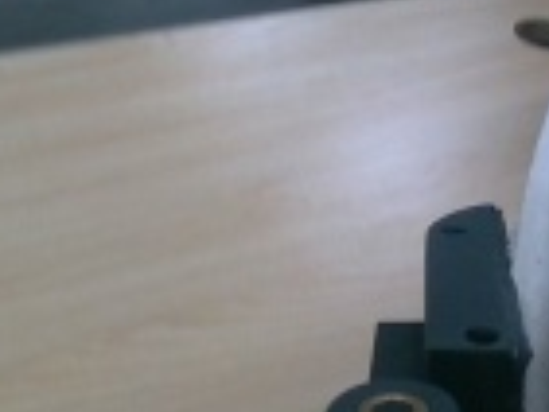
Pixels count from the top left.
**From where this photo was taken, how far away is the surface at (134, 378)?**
Approx. 32.2 centimeters.

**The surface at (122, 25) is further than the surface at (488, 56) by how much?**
Approx. 132.3 centimeters.

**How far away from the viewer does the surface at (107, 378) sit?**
Approx. 32.2 centimeters.

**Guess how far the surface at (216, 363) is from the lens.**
Approx. 32.8 centimeters.

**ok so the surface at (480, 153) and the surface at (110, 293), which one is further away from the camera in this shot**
The surface at (480, 153).

